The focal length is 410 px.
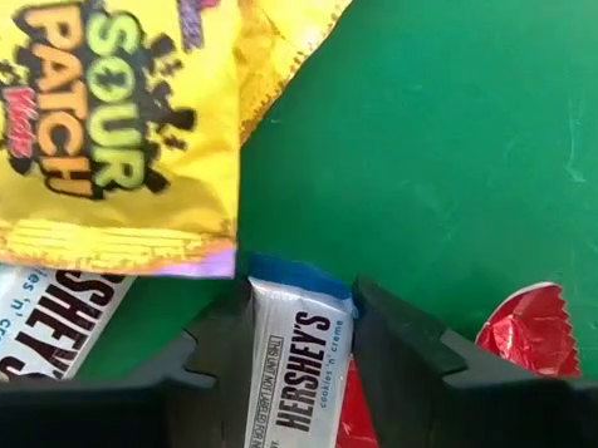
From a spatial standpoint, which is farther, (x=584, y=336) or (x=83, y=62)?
(x=584, y=336)

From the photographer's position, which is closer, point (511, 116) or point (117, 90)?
point (117, 90)

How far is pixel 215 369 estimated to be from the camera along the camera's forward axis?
0.192ft

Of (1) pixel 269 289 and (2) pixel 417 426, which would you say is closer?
(2) pixel 417 426

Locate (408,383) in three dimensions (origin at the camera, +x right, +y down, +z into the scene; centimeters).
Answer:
(1.8, 2.7, 7.0)

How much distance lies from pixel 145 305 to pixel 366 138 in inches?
2.79

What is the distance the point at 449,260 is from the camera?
0.361 feet

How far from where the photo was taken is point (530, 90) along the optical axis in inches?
4.21

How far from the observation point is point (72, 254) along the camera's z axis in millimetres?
73

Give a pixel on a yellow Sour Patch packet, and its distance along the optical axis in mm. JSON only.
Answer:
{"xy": [73, 124], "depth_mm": 68}

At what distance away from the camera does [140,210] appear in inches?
2.92

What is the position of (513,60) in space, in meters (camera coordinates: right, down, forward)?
(0.053, -0.041, 0.105)

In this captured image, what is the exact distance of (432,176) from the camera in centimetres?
10.6

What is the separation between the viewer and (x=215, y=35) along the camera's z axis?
0.071 meters

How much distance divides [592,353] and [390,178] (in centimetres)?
7.9

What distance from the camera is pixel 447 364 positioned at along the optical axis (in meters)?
0.064

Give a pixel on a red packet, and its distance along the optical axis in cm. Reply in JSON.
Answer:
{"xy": [532, 331], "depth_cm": 10.0}

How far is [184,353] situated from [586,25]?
0.123 m

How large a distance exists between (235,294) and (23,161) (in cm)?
4.8
